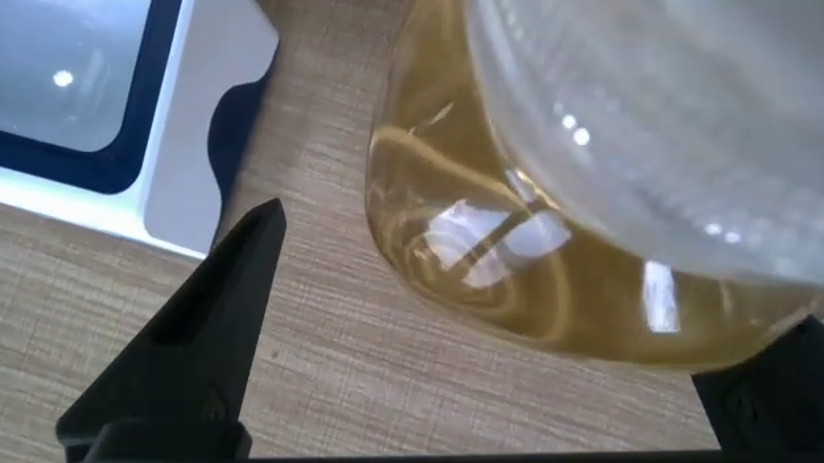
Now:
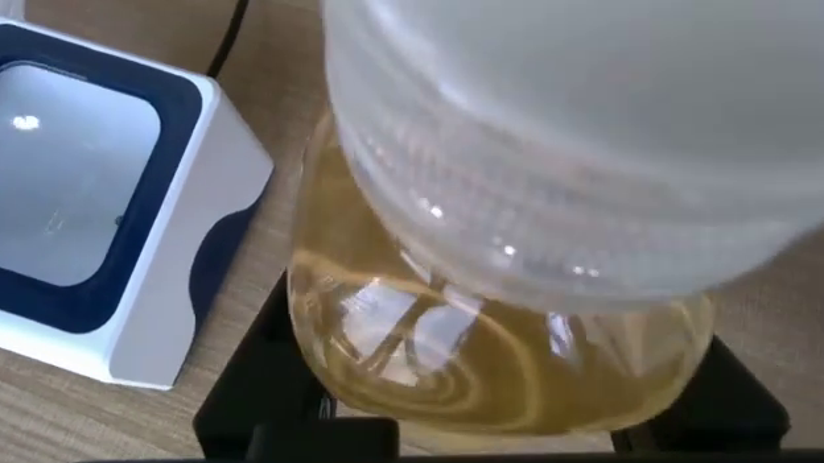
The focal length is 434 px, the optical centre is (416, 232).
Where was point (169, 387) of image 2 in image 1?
[205, 256]
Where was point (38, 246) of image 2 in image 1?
[58, 113]
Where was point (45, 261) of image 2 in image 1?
[67, 128]
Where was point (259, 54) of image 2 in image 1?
out of view
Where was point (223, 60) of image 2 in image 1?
out of view
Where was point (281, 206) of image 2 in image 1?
[293, 80]
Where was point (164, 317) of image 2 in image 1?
[189, 185]
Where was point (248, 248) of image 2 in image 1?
[264, 125]
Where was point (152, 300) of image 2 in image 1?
[174, 164]
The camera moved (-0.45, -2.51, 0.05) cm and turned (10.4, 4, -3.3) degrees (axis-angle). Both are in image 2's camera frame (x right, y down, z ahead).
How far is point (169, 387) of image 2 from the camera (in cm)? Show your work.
In image 1: (205, 256)
Lens distortion: small
Corrected for the turn = (205, 256) rotated by (-10.4, -4, 3.3) degrees = (157, 325)
Shift in y = 325 - 387 = -62 px
Pixels from centre = 325 - 232 = 93 px
Depth = (focal length · move down - pixels from centre · move ahead) / shift = (434 · (-2.51) - 93 · 0.05) / (-62) = (-1089.34 - 4.65) / (-62) = -1093.99 / (-62) = 17.6 cm
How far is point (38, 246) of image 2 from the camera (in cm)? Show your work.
In image 1: (58, 113)
Lens distortion: small
Corrected for the turn = (58, 113) rotated by (-10.4, -4, 3.3) degrees = (25, 168)
Shift in y = 168 - 246 = -78 px
Pixels from centre = 168 - 232 = -64 px
Depth = (focal length · move down - pixels from centre · move ahead) / shift = (434 · (-2.51) - (-64) · 0.05) / (-78) = (-1089.34 - (-3.2)) / (-78) = -1086.14 / (-78) = 13.9 cm
